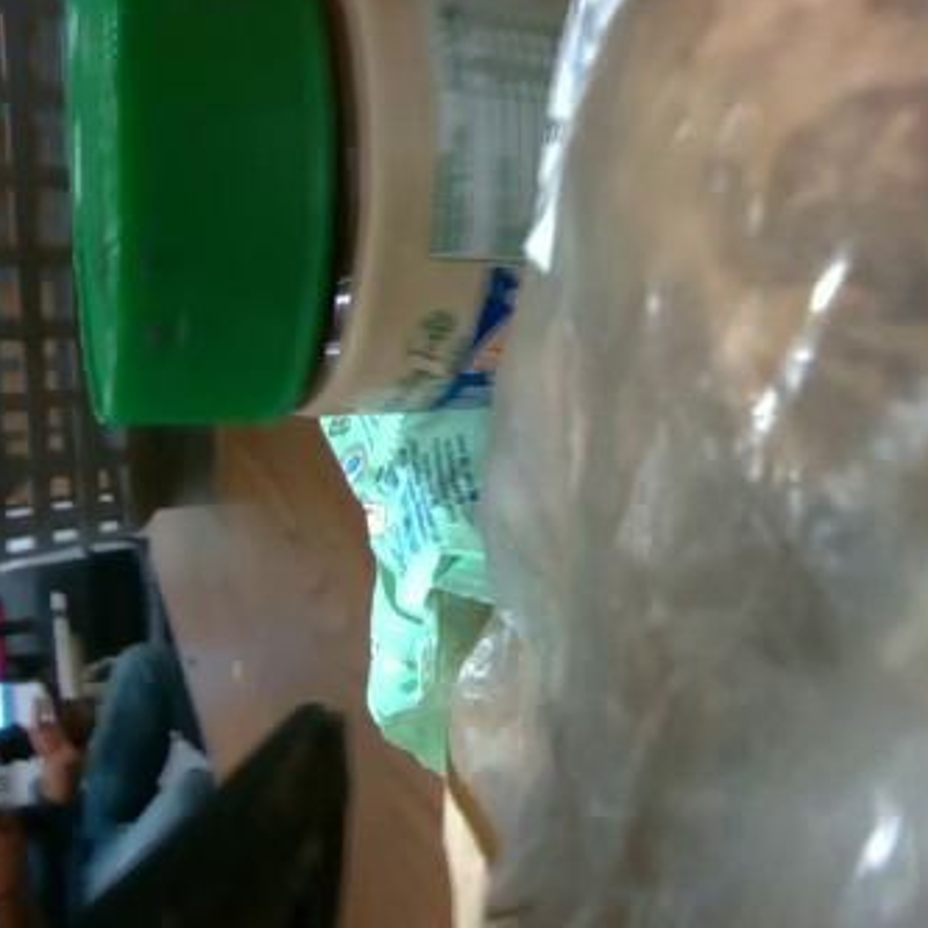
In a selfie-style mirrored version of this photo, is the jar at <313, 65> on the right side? yes
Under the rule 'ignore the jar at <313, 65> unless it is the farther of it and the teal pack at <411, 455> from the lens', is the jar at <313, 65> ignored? yes
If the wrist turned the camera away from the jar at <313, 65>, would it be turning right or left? right
